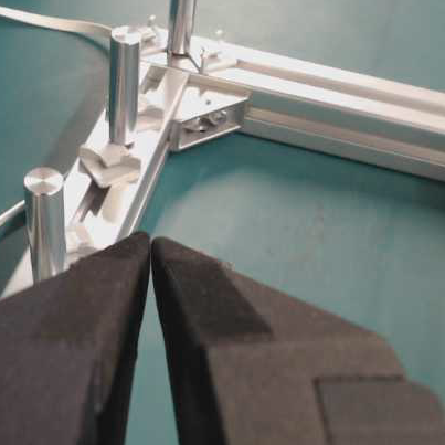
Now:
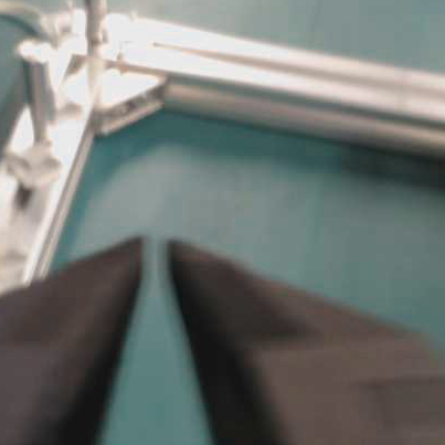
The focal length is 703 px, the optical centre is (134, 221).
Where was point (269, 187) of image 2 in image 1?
[351, 217]
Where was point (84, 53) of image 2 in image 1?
[164, 66]
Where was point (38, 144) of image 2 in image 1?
[114, 145]
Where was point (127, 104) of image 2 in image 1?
[205, 120]
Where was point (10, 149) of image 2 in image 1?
[86, 147]
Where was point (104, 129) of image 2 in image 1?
[179, 145]
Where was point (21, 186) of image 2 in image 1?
[95, 183]
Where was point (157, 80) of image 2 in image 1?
[237, 98]
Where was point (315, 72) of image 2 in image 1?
[404, 102]
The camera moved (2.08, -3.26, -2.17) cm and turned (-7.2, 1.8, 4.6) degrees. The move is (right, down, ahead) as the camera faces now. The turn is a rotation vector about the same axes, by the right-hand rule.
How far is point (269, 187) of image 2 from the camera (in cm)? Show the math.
Same point in image 1: (351, 217)
Lens distortion: small
Without the rotation = (351, 217) rotated by (7.2, -1.8, -4.6) degrees = (325, 112)
Disparity in y = 112 - 187 = -75 px
Pixels from centre = 112 - 221 = -109 px
Depth = (focal length × move down - pixels from centre × move ahead) / disparity = (703 × (-3.26) - (-109) × (-2.17)) / (-75) = (-2291.78 - 236.53) / (-75) = -2528.31 / (-75) = 33.7 cm
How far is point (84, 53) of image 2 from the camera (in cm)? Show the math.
Same point in image 1: (164, 66)
Lens distortion: small
Without the rotation = (164, 66) rotated by (7.2, -1.8, -4.6) degrees = (126, -31)
Disparity in y = -31 - 53 = -84 px
Pixels from centre = -31 - 221 = -252 px
Depth = (focal length × move down - pixels from centre × move ahead) / disparity = (703 × (-3.26) - (-252) × (-2.17)) / (-84) = (-2291.78 - 546.84) / (-84) = -2838.62 / (-84) = 33.8 cm
